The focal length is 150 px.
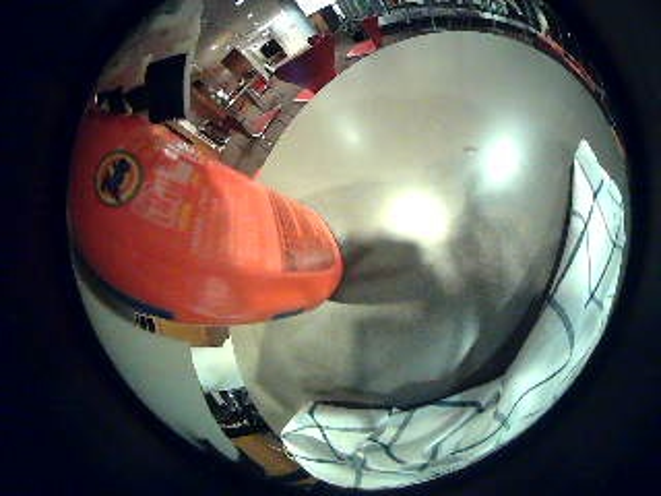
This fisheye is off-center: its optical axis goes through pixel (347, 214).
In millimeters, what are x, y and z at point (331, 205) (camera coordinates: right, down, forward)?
(-18, -2, 137)

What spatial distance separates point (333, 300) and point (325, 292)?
0.019 metres

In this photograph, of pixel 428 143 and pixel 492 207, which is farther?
pixel 428 143

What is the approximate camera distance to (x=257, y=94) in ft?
8.104

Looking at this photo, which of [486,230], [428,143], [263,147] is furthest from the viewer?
[263,147]

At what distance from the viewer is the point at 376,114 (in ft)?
0.529

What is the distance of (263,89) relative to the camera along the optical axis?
8.223 feet

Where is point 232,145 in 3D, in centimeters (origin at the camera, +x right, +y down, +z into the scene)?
(-248.9, -129.8, 257.7)

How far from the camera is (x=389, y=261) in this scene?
99mm

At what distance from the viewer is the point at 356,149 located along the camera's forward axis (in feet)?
0.495

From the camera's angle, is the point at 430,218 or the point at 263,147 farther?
the point at 263,147

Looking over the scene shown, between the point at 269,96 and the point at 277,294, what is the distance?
3707 mm

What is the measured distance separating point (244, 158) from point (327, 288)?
2686mm

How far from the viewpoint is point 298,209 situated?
0.099m

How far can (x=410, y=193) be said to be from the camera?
4.38 inches

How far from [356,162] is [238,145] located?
3339 millimetres

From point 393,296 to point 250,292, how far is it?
81mm

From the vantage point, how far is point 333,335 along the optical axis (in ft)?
0.305

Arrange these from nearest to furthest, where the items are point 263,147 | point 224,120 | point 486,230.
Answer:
point 486,230 → point 224,120 → point 263,147

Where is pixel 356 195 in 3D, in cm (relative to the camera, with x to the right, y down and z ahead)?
(0.4, -1.1, 13.0)

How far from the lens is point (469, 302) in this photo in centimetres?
6.9

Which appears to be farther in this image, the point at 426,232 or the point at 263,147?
the point at 263,147

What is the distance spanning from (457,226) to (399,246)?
0.041m
